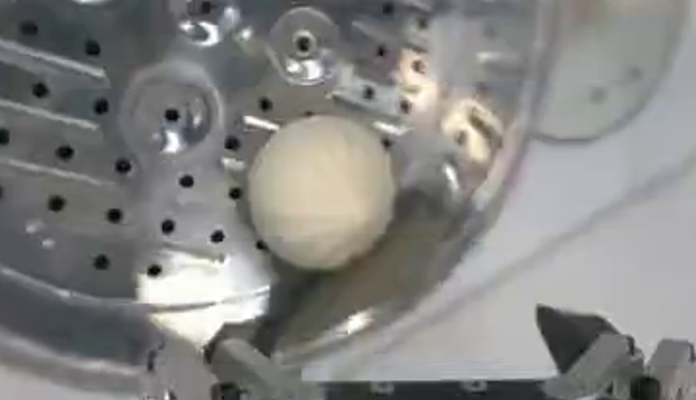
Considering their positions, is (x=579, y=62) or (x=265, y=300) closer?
(x=265, y=300)

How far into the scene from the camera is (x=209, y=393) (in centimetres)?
12.9

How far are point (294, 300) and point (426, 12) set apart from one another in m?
0.16

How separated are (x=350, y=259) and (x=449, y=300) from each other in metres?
0.30

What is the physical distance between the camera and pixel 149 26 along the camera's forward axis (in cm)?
27.7

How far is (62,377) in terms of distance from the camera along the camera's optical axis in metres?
0.22

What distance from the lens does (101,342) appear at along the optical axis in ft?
0.81

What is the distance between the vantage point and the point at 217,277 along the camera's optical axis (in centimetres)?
31.4

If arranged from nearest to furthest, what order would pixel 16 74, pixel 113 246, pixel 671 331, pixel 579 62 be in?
pixel 16 74 < pixel 113 246 < pixel 671 331 < pixel 579 62

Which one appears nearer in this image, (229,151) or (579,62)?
(229,151)

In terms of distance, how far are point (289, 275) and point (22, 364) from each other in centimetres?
14.0

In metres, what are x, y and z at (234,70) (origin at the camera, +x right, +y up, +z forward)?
(-0.053, 0.061, 0.298)

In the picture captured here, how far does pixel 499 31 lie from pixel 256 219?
0.15m

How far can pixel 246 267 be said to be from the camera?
31.9cm

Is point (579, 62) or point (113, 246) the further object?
point (579, 62)

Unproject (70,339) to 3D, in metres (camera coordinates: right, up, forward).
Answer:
(-0.101, -0.051, 0.238)

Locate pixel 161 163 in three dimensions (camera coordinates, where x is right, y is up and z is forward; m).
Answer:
(-0.085, 0.017, 0.293)

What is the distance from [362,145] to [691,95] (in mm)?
550

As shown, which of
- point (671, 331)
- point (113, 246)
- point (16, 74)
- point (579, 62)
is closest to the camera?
point (16, 74)

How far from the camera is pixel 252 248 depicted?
0.32 metres

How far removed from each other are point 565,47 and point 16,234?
47.7 centimetres

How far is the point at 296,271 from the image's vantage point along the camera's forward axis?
12.87 inches

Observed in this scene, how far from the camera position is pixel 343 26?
0.32 m
